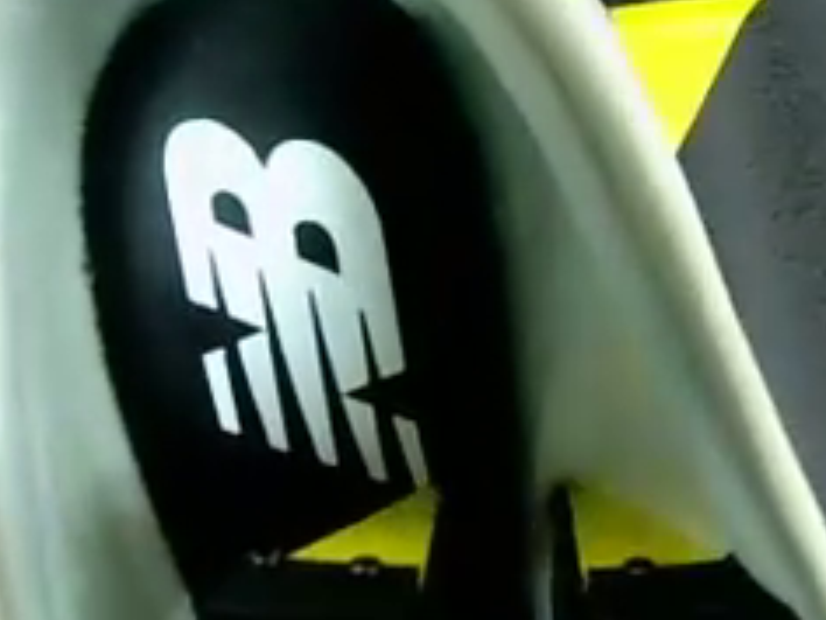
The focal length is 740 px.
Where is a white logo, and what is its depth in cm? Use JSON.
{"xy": [281, 243], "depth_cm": 9.3}
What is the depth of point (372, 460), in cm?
10.2
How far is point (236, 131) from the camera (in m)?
0.09
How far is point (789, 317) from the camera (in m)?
0.14
